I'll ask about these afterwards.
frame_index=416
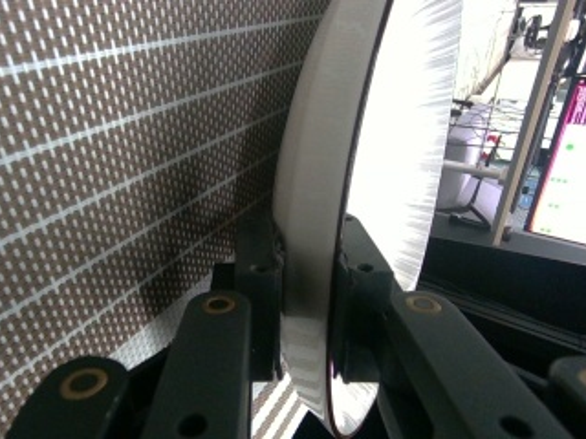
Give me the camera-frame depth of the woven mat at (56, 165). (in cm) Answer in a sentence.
The photo places the woven mat at (56, 165) at a depth of 6.6 centimetres.

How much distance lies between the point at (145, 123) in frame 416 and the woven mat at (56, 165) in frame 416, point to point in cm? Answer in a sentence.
The distance separating the point at (145, 123) in frame 416 and the woven mat at (56, 165) in frame 416 is roughly 2.1 centimetres.

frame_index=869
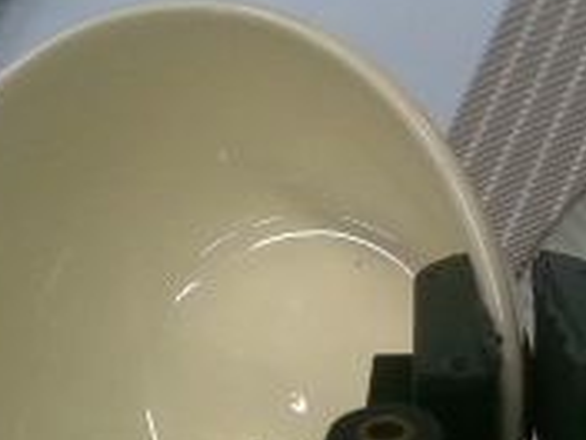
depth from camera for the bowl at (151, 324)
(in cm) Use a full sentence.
The distance from the camera to the bowl at (151, 324) comes out to 19.8 centimetres.

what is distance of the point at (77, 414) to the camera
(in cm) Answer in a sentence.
From where the picture was taken, the point at (77, 414) is about 19.6 centimetres away.

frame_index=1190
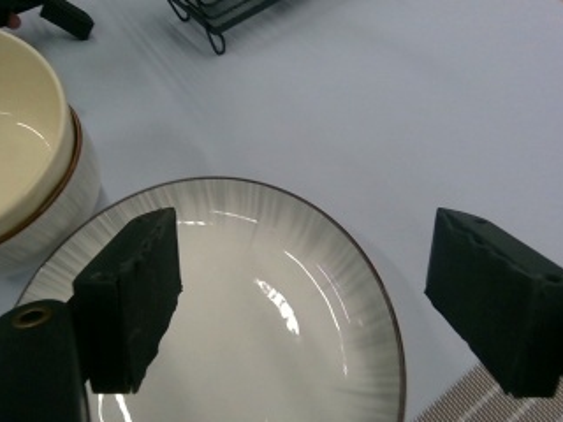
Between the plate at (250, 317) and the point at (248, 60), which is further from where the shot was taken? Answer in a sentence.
Comparing the point at (248, 60) with the plate at (250, 317), the object at greater depth is the point at (248, 60).

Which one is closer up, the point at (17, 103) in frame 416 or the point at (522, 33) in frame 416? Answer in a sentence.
Of the point at (17, 103) in frame 416 and the point at (522, 33) in frame 416, the camera is closer to the point at (17, 103) in frame 416.

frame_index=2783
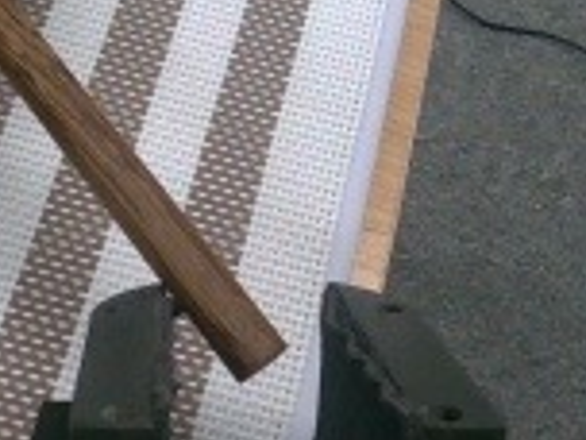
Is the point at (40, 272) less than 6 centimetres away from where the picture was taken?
No

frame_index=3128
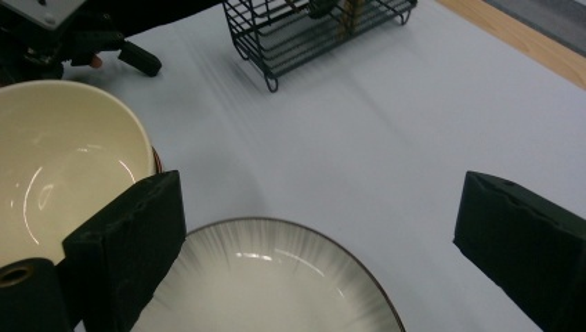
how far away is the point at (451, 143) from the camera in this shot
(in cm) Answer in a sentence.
The point at (451, 143) appears at a camera distance of 27.4 centimetres.

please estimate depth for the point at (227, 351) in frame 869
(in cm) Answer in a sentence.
From where the picture was taken, the point at (227, 351) in frame 869 is about 19.2 centimetres away.

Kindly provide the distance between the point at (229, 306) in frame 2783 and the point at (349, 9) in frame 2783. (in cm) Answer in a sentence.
From the point at (229, 306) in frame 2783 to the point at (349, 9) in frame 2783 it is 9.4 centimetres.

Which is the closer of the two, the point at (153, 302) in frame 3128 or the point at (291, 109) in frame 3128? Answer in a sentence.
Weighing the point at (153, 302) in frame 3128 against the point at (291, 109) in frame 3128 for camera distance, the nearer is the point at (153, 302) in frame 3128.

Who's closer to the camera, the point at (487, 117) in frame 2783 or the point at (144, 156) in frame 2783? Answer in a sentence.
Looking at the point at (487, 117) in frame 2783 and the point at (144, 156) in frame 2783, the camera sits closer to the point at (144, 156) in frame 2783.

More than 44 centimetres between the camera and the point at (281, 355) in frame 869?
No

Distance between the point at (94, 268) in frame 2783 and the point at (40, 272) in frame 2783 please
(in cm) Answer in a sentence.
The vector from the point at (94, 268) in frame 2783 to the point at (40, 272) in frame 2783 has a length of 0.9 centimetres.

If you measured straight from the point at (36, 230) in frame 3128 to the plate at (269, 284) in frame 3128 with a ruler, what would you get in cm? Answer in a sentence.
From the point at (36, 230) in frame 3128 to the plate at (269, 284) in frame 3128 it is 16.0 centimetres.

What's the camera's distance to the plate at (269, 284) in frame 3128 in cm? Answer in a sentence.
The plate at (269, 284) in frame 3128 has a depth from the camera of 20.3 centimetres.

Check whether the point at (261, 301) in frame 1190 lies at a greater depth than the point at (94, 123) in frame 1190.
No

